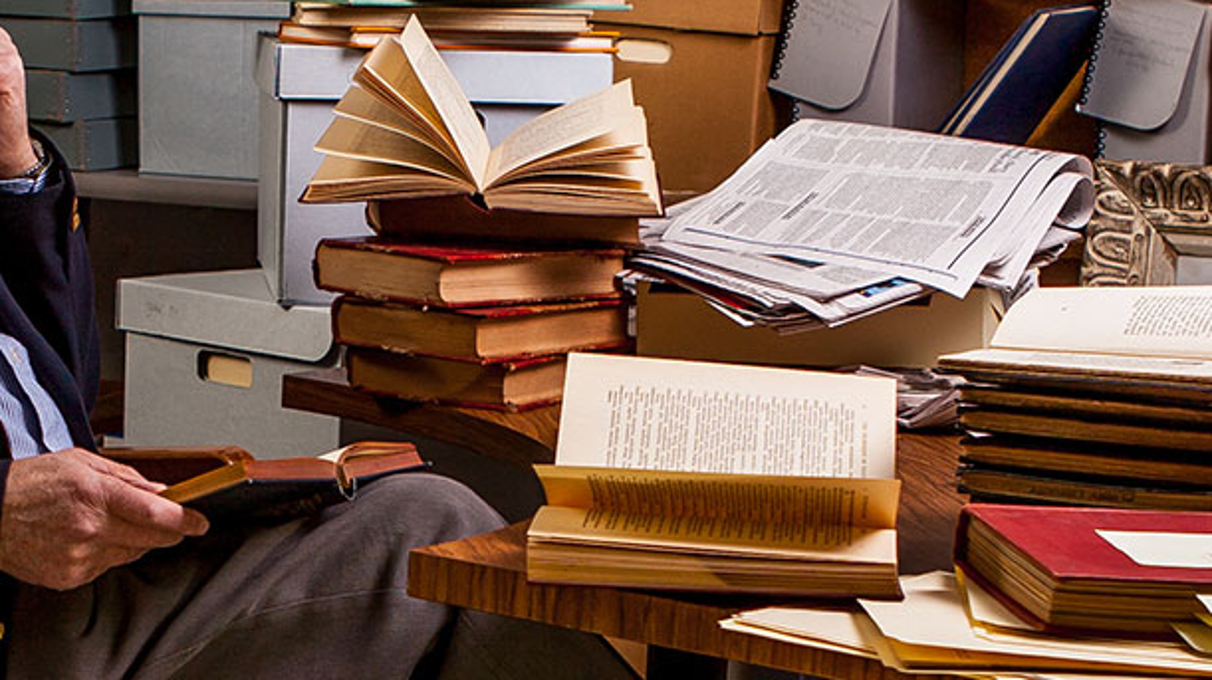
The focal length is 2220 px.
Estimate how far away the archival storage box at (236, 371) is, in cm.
242.2
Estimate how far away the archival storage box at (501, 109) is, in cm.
225.2
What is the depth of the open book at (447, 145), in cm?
183.7
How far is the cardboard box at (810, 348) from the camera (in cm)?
181.2
